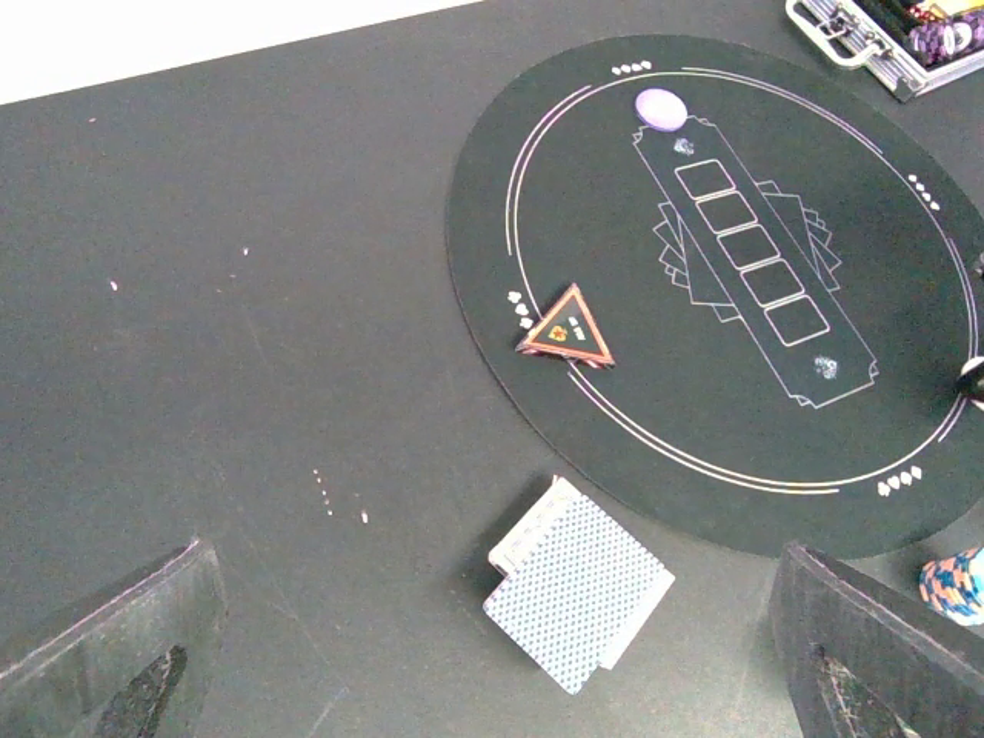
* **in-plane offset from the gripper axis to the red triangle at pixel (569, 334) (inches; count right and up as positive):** 1.9, -3.3
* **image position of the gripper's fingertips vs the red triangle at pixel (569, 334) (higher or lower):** lower
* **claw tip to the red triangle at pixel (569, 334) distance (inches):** 13.0
